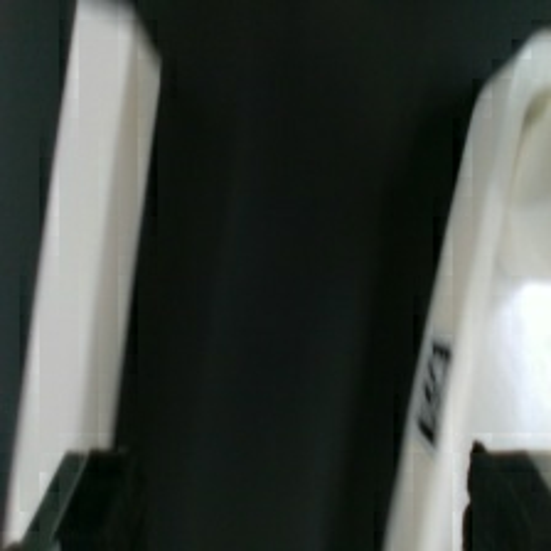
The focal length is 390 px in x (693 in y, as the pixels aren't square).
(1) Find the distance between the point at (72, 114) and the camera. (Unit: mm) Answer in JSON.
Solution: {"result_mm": 137}
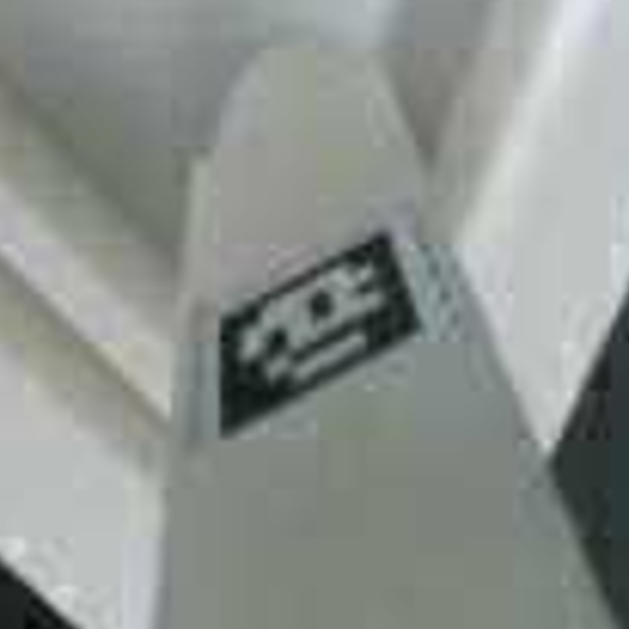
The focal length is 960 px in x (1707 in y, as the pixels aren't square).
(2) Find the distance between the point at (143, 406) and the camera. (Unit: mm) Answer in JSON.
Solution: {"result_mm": 160}
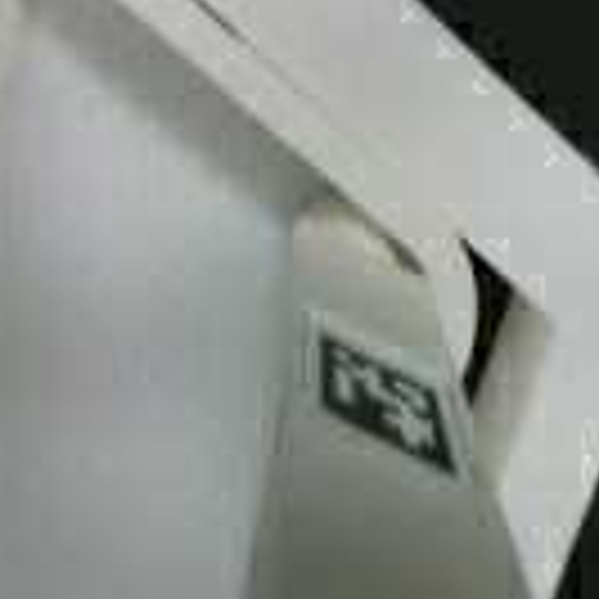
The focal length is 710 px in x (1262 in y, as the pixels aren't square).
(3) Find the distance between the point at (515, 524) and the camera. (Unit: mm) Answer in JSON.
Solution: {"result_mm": 160}
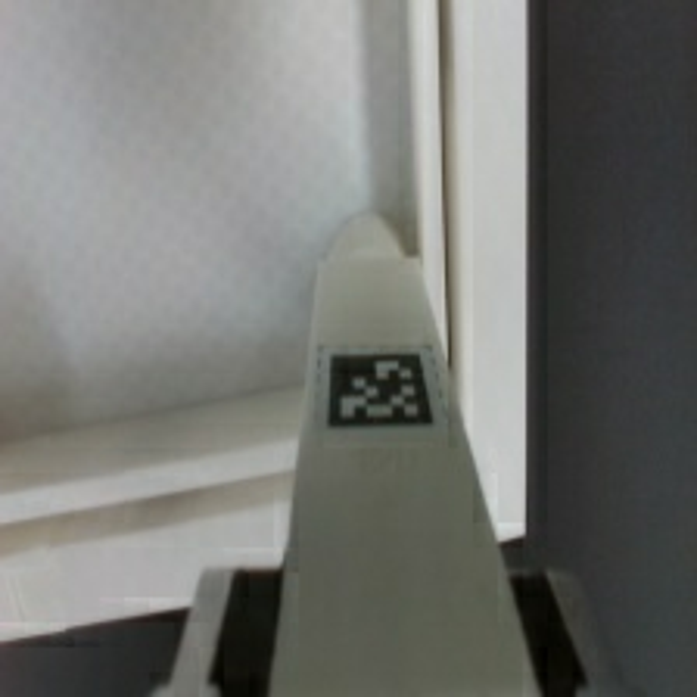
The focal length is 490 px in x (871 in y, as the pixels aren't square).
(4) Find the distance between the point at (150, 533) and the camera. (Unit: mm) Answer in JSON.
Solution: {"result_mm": 177}
